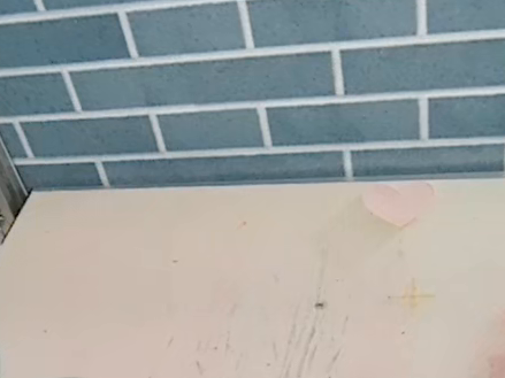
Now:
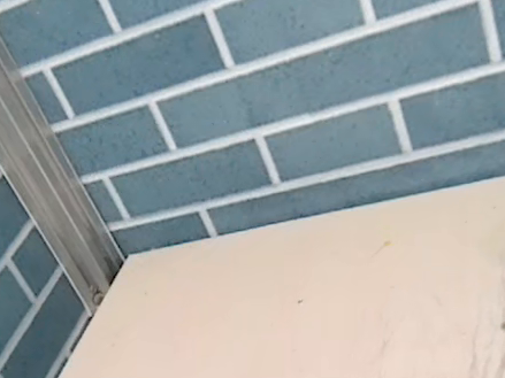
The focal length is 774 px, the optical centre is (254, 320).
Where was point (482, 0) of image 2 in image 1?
[334, 50]
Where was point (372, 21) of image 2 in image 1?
[251, 47]
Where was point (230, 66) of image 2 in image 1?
[134, 56]
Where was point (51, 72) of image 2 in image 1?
out of view
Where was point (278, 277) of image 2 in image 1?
[160, 236]
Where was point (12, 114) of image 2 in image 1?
out of view
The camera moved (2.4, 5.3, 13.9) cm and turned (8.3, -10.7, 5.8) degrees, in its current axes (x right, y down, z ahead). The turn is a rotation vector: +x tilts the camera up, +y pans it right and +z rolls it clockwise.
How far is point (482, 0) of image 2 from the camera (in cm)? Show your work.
In image 1: (334, 50)
Lens distortion: small, but non-square pixels can throw off triangulation
Depth by eye ≈ 42.8 cm
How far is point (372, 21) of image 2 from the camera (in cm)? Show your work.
In image 1: (251, 47)
Lens distortion: small, but non-square pixels can throw off triangulation
Depth by eye ≈ 45.0 cm
